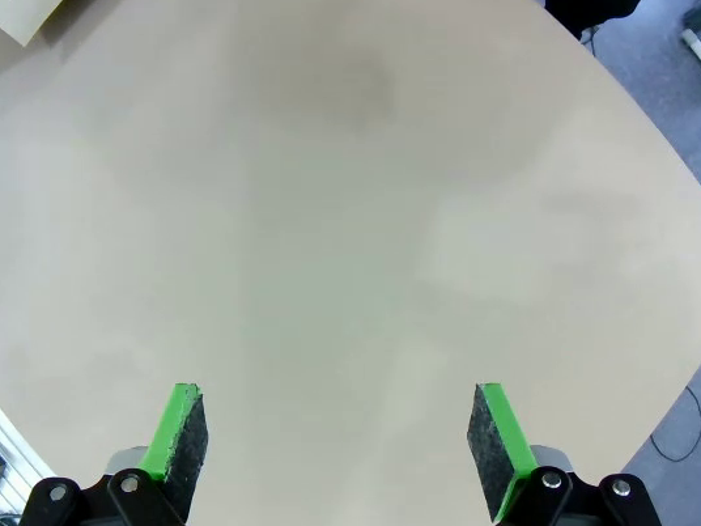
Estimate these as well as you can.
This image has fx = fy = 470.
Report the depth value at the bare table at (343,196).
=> 34.4 centimeters.
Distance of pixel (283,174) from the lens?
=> 34.4 centimeters.
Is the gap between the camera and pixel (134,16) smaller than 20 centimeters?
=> No.
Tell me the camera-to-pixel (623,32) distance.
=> 106.3 centimeters.
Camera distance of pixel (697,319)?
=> 34.5 centimeters.
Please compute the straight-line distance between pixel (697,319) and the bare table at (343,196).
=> 33.4 centimeters.
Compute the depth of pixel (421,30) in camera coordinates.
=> 34.8 centimeters.
